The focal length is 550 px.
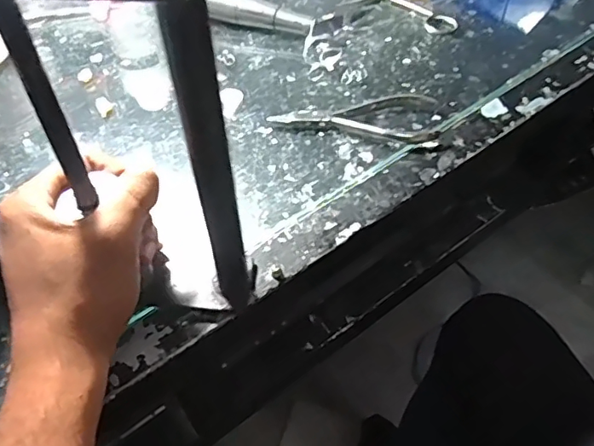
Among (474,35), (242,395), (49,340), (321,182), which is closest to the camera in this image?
(49,340)

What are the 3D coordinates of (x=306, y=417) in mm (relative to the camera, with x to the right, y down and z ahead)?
(17, 370, 1048)

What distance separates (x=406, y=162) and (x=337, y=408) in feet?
2.594

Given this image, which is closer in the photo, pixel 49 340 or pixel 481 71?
pixel 49 340

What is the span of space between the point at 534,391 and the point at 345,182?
416 mm

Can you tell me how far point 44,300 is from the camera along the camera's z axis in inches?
9.90

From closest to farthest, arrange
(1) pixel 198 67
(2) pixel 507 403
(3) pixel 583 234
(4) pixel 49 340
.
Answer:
(1) pixel 198 67 → (4) pixel 49 340 → (2) pixel 507 403 → (3) pixel 583 234

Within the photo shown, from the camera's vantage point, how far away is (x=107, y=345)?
10.37 inches

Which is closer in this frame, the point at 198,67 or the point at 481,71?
the point at 198,67

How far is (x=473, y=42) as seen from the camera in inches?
18.57

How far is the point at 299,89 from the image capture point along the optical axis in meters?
0.440

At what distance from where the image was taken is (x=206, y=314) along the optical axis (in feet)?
1.045

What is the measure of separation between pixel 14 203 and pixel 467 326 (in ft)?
1.952

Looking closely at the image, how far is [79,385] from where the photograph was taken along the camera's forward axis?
0.245m

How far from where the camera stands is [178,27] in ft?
0.635

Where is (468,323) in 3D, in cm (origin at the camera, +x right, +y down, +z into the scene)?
(22.1, 13.0, 71.5)

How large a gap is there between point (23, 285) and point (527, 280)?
119.7cm

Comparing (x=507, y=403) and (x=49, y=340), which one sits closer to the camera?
(x=49, y=340)

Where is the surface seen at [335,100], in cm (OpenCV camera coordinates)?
(3.0, -9.7, 43.3)

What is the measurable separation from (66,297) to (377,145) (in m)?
0.240

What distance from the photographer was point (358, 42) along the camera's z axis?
0.479m

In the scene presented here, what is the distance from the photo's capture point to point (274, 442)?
0.999 metres

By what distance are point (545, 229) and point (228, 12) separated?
1.056m
